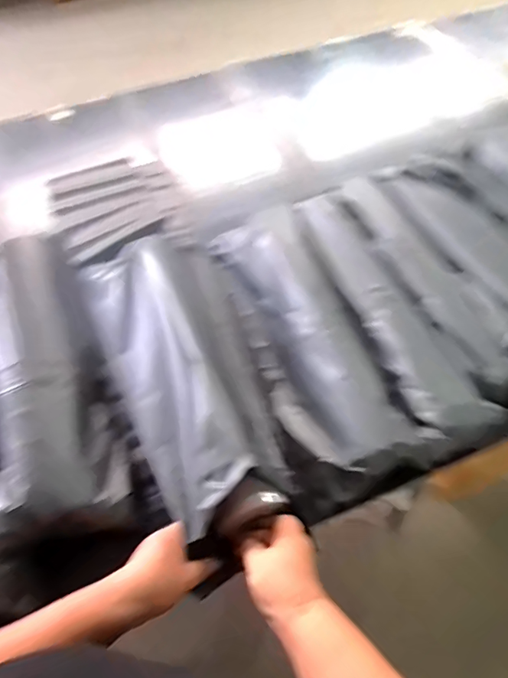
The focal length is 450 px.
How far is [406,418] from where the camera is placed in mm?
553

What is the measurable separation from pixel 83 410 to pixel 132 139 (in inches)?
41.10

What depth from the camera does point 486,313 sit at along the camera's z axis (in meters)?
0.624

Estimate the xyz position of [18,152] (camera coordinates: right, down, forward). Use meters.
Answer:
(-0.626, -0.494, 1.278)

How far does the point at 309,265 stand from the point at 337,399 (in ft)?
0.781

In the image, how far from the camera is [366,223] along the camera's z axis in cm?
76.4

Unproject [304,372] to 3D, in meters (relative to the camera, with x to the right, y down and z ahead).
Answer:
(0.069, 0.046, 0.613)

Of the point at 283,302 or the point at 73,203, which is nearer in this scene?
the point at 283,302

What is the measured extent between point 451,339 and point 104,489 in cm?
48.5

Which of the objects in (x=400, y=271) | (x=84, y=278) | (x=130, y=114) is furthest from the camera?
(x=130, y=114)

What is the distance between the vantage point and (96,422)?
0.616m

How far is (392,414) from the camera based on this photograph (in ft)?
1.828

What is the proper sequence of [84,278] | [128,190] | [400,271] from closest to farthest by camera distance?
1. [400,271]
2. [84,278]
3. [128,190]

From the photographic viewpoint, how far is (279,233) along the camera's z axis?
0.767m

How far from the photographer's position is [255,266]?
776mm

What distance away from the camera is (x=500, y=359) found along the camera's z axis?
0.570 metres

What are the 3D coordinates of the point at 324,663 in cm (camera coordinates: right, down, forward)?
(5.7, 26.5, 34.7)

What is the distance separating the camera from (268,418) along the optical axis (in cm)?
64.8

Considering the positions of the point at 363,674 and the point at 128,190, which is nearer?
the point at 363,674

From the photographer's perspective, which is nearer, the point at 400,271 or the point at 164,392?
the point at 164,392

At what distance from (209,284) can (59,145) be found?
797 millimetres

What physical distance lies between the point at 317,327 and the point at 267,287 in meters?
0.144

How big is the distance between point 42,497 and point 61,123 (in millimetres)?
1108
